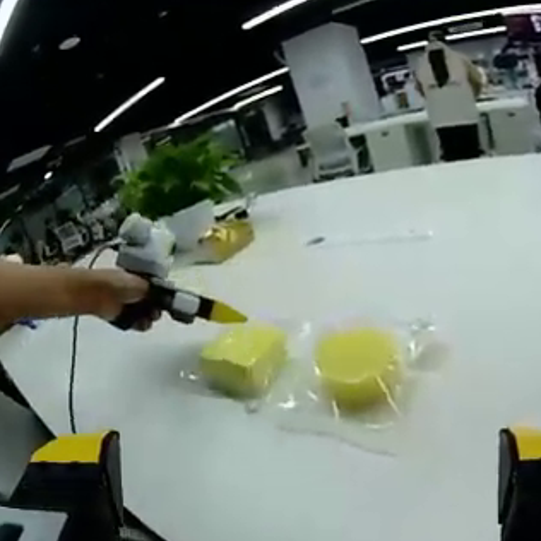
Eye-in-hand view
Moving at the same steady speed straight from the camera, which could the gripper reach last, the square yellow block at (242, 360) or the potted plant?
Answer:
The potted plant
Moving your eyes upward from the bottom of the picture, which do you hit first: the potted plant or the square yellow block at (242, 360)?
Answer:
The square yellow block
In a horizontally flipped, selfie-style version of this photo, is the potted plant on the right or left?
Answer:
Right
If the image were flipped top-to-bottom, would the round yellow silicone block at (360, 368) lie to the right or left of the square yellow block at (242, 360)?
Answer:
Right
Scanning the image from right to left, is the round yellow silicone block at (360, 368) passed before the potted plant?
Answer:
Yes
Would a camera move just long enough to touch the square yellow block at (242, 360) be too short to touch the potted plant?
Answer:
Yes
